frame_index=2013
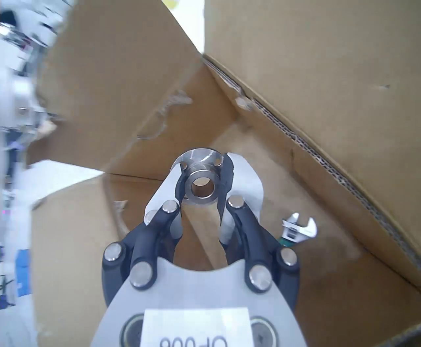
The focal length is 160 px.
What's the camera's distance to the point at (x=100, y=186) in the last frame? 9.5 inches
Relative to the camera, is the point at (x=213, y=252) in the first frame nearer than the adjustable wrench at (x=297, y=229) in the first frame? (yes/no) no
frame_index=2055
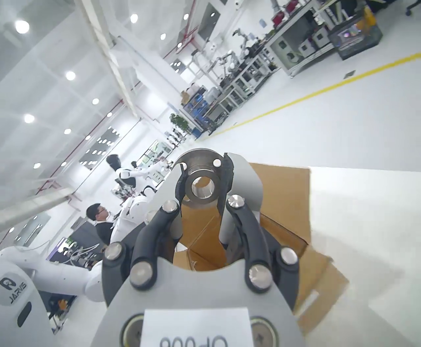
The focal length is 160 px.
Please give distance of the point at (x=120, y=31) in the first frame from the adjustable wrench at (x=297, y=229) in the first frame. 12.4 inches
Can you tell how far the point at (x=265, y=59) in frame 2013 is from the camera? 4.4 inches
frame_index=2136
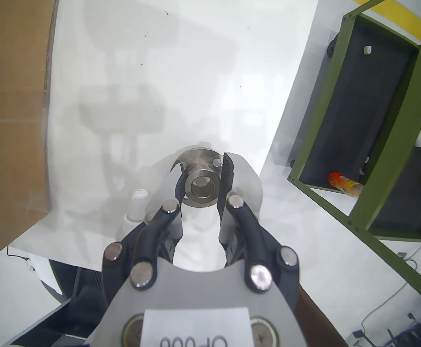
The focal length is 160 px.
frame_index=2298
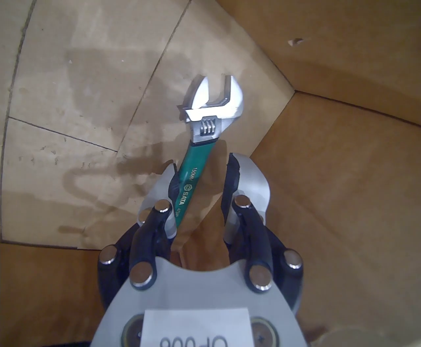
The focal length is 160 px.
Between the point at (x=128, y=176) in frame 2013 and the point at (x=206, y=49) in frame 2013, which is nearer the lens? the point at (x=206, y=49) in frame 2013
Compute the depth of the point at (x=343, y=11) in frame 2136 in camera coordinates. 22.6 inches
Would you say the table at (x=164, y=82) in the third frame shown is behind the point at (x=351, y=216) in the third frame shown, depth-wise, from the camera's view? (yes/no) no
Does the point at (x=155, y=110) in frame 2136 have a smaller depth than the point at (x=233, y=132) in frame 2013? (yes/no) yes
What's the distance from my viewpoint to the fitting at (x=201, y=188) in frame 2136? 5.0 inches
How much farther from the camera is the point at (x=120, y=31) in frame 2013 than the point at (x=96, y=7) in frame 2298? 2.5 inches
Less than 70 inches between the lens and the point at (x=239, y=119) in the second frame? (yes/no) no
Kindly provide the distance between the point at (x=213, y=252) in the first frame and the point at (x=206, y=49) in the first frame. 12.6 inches
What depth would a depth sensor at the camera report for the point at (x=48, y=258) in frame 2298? 5.7 inches
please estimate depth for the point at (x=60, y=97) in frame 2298 3.6 inches
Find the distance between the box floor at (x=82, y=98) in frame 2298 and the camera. 3.8 inches
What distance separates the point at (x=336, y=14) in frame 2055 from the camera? 73.8 inches
